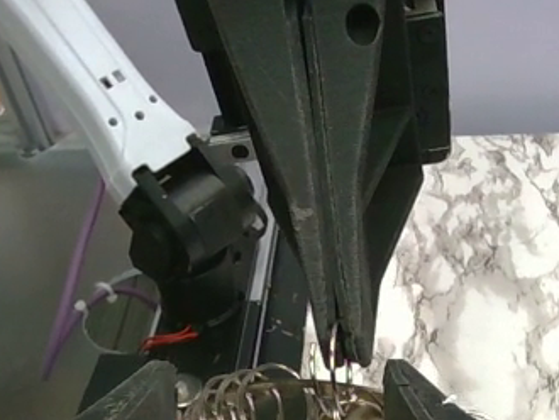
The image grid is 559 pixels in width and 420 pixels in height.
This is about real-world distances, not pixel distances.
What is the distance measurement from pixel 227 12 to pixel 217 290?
0.37m

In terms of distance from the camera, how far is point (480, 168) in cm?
66.8

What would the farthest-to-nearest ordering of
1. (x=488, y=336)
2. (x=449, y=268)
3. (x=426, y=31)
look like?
(x=449, y=268)
(x=488, y=336)
(x=426, y=31)

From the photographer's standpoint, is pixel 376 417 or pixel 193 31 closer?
pixel 376 417

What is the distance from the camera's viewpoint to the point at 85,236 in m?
0.64

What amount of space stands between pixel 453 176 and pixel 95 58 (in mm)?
364

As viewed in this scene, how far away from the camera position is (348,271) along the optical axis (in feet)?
0.52

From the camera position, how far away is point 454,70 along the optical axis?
708 millimetres

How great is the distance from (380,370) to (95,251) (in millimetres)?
300

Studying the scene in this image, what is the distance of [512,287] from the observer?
0.54 meters

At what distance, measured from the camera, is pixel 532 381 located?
1.517 ft

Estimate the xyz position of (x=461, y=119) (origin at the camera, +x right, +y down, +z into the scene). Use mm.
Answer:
(201, -98, 741)

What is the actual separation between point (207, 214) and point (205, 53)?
26.4cm

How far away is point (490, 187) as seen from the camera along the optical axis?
25.34 inches

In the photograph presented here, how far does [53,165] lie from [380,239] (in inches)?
25.21

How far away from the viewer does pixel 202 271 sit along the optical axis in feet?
1.61

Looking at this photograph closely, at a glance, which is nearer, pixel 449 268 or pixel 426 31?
pixel 426 31

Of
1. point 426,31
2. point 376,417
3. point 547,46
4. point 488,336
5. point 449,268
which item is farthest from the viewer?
point 547,46

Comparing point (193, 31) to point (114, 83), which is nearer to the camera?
point (193, 31)

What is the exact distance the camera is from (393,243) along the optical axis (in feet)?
0.63

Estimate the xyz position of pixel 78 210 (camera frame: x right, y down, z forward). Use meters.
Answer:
(-0.204, 0.002, 0.690)

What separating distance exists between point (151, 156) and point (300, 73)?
30.5 centimetres

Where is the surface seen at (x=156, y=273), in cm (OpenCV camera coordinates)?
(-8.8, 4.7, 48.3)
